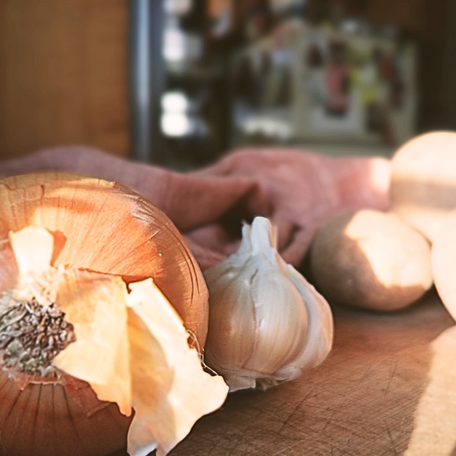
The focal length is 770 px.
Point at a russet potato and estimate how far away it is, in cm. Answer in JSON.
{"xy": [371, 261], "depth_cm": 34.5}
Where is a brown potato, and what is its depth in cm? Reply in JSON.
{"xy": [455, 176], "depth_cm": 36.5}
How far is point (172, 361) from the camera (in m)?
0.228
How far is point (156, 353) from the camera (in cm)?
22.8
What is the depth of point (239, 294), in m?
0.269
